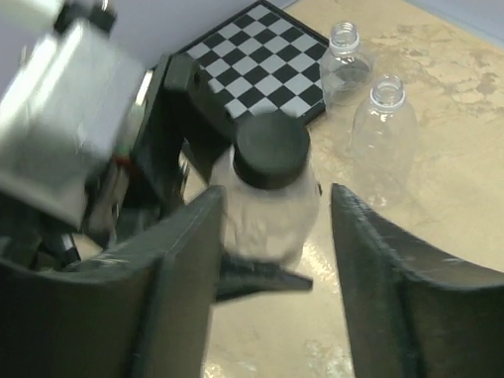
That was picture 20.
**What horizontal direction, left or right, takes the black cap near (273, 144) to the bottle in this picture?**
Right

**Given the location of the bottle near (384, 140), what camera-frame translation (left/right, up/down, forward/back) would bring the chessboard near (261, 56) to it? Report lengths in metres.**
0.134 m right, 0.152 m down and 0.305 m back

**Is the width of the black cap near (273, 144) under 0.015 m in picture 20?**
No

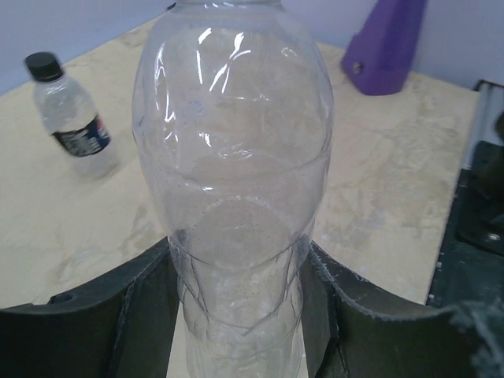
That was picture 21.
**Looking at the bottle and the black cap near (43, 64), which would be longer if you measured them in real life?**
The bottle

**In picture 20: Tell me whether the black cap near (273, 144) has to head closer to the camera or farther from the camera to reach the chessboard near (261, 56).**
Farther

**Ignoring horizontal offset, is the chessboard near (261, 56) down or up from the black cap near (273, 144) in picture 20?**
Up

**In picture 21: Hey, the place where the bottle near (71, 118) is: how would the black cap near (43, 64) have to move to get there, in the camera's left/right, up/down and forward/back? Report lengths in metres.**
0.005 m right, 0.043 m down and 0.039 m forward

